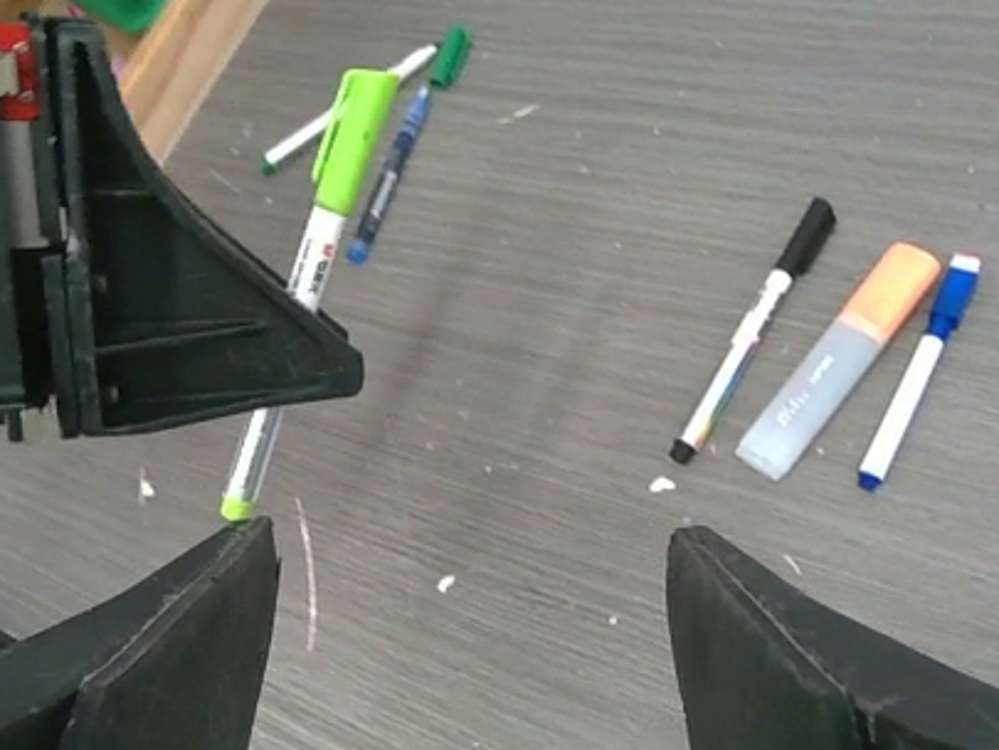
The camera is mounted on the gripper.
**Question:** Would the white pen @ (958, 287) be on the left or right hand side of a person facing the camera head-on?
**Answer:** Left.

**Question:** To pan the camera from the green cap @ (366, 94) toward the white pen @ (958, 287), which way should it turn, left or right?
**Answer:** Right.

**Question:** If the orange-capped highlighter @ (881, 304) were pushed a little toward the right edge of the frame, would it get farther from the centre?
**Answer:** Yes.

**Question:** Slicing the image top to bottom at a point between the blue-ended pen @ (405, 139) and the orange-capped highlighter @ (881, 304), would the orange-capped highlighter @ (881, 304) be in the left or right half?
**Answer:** Right.

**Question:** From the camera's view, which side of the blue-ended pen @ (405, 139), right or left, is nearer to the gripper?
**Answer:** Right.

